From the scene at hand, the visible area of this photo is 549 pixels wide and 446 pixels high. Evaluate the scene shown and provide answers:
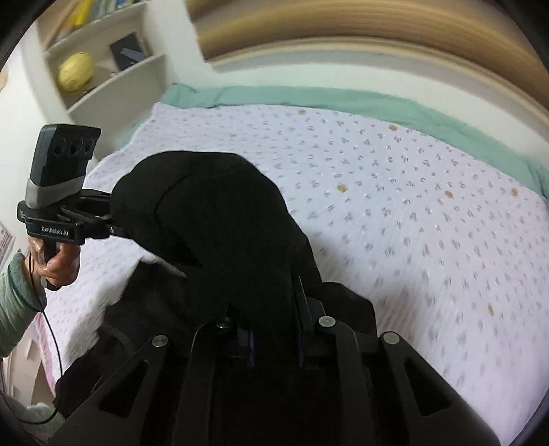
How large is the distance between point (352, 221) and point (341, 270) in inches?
3.31

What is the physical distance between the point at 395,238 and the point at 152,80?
1.264 m

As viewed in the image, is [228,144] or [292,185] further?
[228,144]

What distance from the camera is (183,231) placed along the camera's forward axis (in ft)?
0.363

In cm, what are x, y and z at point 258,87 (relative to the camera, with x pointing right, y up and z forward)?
(-5.4, 48.1, 60.2)

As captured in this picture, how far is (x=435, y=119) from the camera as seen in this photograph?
1.141 ft

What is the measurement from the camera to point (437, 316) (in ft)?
0.631

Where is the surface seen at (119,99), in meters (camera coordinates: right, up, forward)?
(-0.788, 0.654, 0.700)

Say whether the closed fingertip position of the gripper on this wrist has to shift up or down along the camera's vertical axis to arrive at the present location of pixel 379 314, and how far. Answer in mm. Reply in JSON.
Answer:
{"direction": "down", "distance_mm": 71}

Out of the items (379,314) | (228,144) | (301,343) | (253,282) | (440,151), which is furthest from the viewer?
(228,144)

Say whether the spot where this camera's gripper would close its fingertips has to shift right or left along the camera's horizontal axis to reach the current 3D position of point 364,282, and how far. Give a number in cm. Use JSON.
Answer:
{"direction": "right", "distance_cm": 11.8}

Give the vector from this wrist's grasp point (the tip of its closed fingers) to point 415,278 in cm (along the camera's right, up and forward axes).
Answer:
(19.0, -3.2, 10.4)

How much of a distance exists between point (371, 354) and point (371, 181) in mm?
337

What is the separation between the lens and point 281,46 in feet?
1.394

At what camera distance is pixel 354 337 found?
6.7 cm

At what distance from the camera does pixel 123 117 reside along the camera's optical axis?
753 mm

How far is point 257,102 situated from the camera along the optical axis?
0.573 metres

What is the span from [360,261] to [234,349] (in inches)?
9.50

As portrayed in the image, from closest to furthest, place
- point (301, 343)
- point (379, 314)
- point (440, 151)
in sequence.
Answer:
point (301, 343) → point (379, 314) → point (440, 151)

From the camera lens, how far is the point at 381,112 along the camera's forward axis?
412 millimetres

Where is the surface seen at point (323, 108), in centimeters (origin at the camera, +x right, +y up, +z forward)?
(12.9, 31.4, 47.8)

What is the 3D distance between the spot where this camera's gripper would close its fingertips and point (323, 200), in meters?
0.246

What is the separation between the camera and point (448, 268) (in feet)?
0.724

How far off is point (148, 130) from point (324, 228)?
2.867 ft

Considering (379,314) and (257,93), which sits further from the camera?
(257,93)

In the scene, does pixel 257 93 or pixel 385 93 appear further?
pixel 257 93

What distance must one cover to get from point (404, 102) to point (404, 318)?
0.500 m
